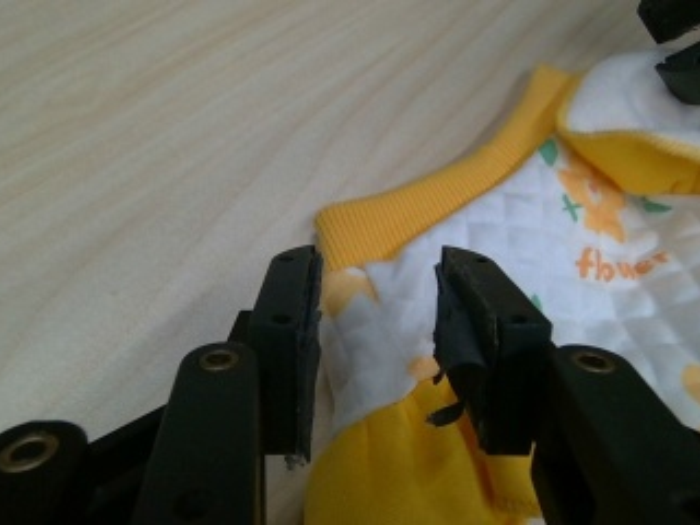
[request] From the camera's point of view, which is nearer: the garment at (x=639, y=285) or the spot at (x=302, y=77)?
Options: the garment at (x=639, y=285) | the spot at (x=302, y=77)
[reply] the garment at (x=639, y=285)
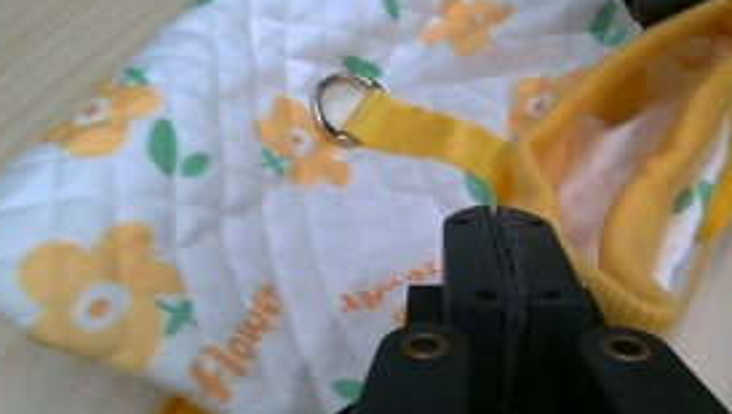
[request] From the camera's point of view, which is nearer: the spot at (x=287, y=393) or the yellow webbing strap at (x=434, y=134)?
Options: the spot at (x=287, y=393) | the yellow webbing strap at (x=434, y=134)
[reply] the spot at (x=287, y=393)
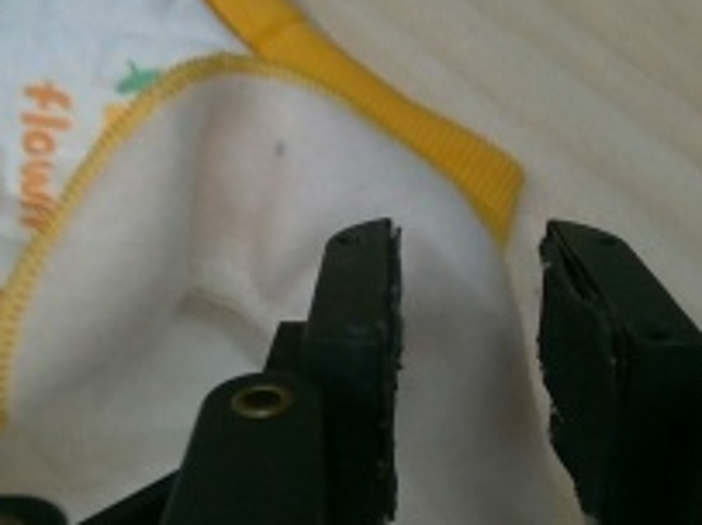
[request] From the camera's point of view, which is nearer: the spot at (x=340, y=378) or the spot at (x=108, y=81)?
Options: the spot at (x=340, y=378) | the spot at (x=108, y=81)
[reply] the spot at (x=340, y=378)
